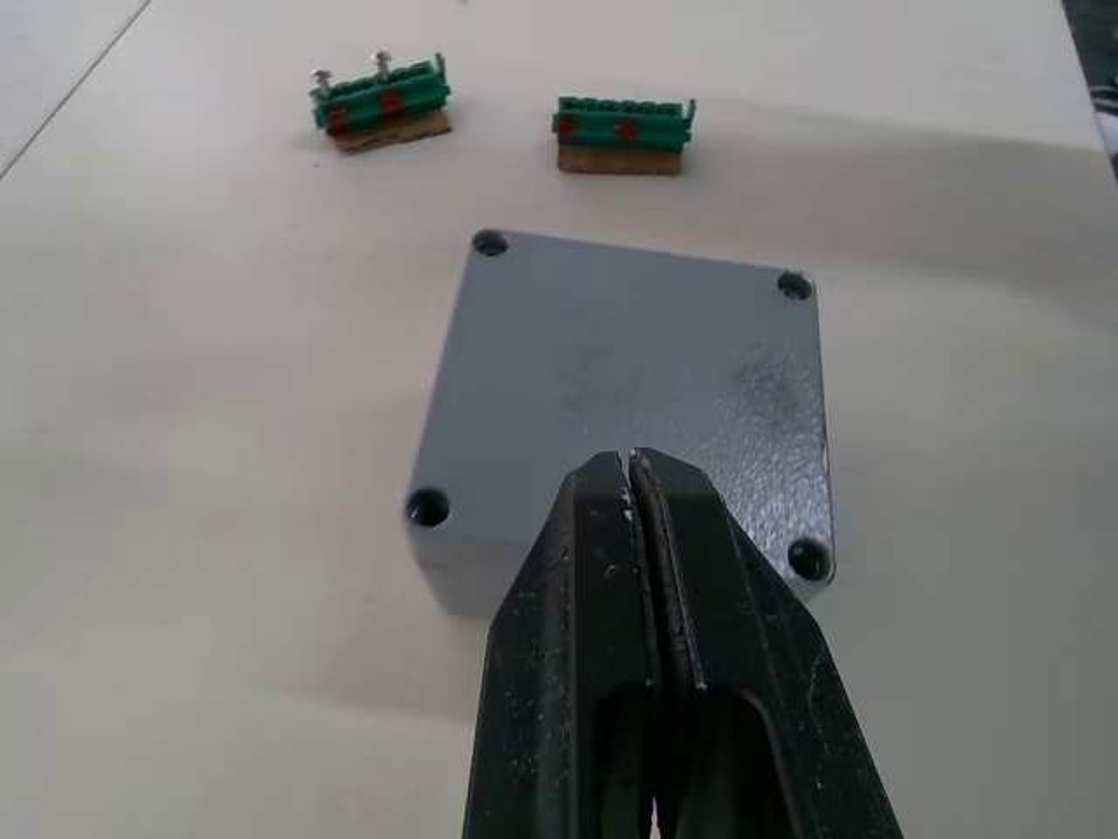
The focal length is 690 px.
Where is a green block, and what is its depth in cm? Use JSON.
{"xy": [626, 123], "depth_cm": 23.4}
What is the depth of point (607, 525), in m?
0.07
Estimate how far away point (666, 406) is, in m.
0.13
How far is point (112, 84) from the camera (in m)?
0.25
